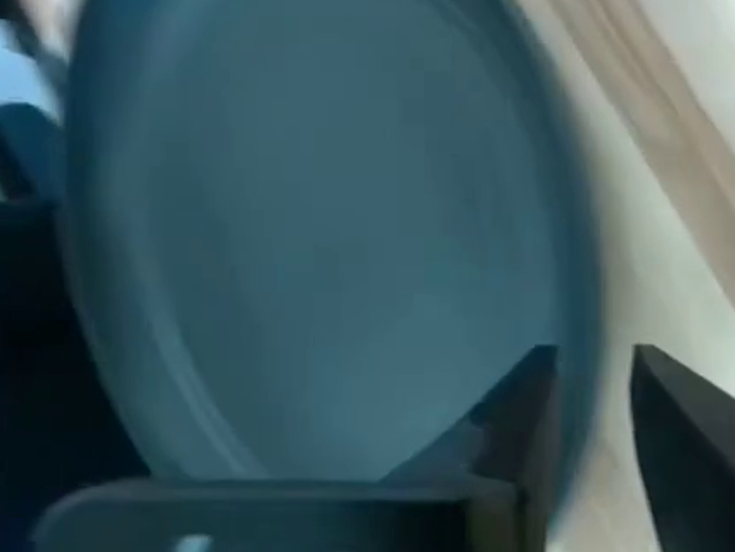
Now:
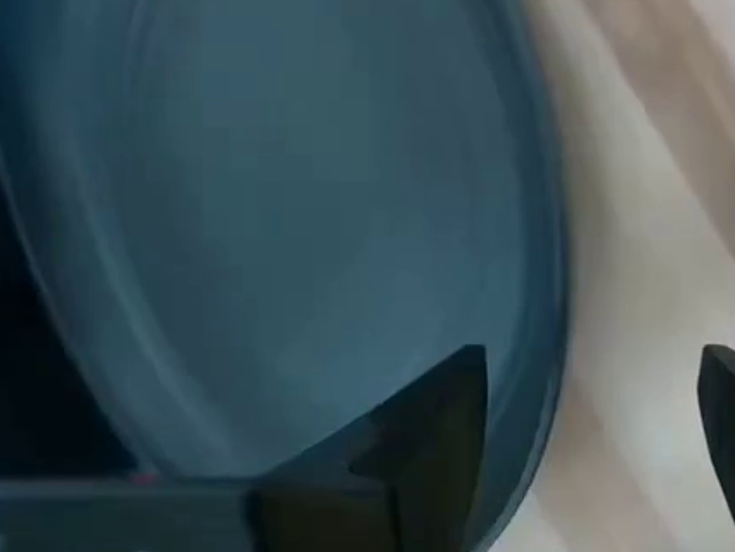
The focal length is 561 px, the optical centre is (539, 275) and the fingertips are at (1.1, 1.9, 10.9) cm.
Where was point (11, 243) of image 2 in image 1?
[62, 281]
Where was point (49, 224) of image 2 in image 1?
[98, 275]
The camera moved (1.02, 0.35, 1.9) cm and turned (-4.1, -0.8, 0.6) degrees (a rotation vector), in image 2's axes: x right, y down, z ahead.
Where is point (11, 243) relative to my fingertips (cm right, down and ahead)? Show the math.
Same point in image 1: (62, 281)
Lens distortion: small
With the camera's turn undone = (62, 281) rotated by (4.1, 0.8, -0.6) degrees = (75, 246)
Parallax in x = 75 - 11 = 64 px
Pixels from centre = 75 - 539 = -464 px
Depth = (focal length × move right - pixels from centre × move ahead) / parallax = (561 × 1.02 - (-464) × 1.9) / 64 = (572.22 - (-881.6)) / 64 = 1453.82 / 64 = 22.7 cm
Right of the camera ≈ -21.6 cm
Down from the camera ≈ -1.3 cm
Offset = (right, down, depth) - fingertips = (-21.6, -1.3, 22.7) - (1.1, 1.9, 10.9) = (-22.7, -3.2, 11.8) cm
Would closing now pinch that exact spot? no
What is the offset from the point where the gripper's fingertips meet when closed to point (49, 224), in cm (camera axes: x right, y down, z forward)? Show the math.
Same point in image 1: (98, 275)
Lens distortion: small
With the camera's turn undone = (98, 275) rotated by (4.1, 0.8, -0.6) degrees = (109, 240)
Parallax in x = 109 - 49 = 60 px
Pixels from centre = 109 - 539 = -430 px
Depth = (focal length × move right - pixels from centre × move ahead) / parallax = (561 × 1.02 - (-430) × 1.9) / 60 = (572.22 - (-817)) / 60 = 1389.22 / 60 = 23.2 cm
Right of the camera ≈ -20.5 cm
Down from the camera ≈ -2.2 cm
Offset = (right, down, depth) - fingertips = (-20.5, -2.2, 23.2) - (1.1, 1.9, 10.9) = (-21.6, -4.1, 12.3) cm
Would closing now pinch that exact spot? no
